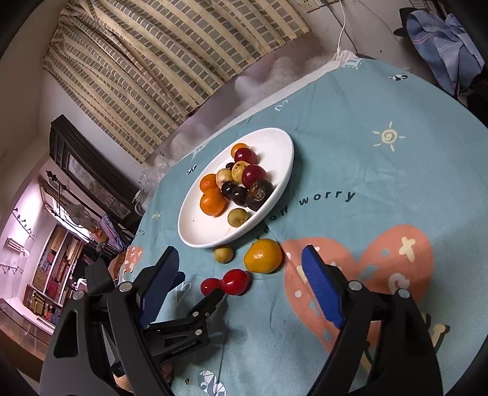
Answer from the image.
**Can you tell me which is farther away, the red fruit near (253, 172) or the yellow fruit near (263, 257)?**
The red fruit

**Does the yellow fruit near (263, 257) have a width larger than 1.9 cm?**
Yes

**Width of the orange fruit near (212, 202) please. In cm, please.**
4.3 cm

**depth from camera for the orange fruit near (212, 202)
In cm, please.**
30.4 cm

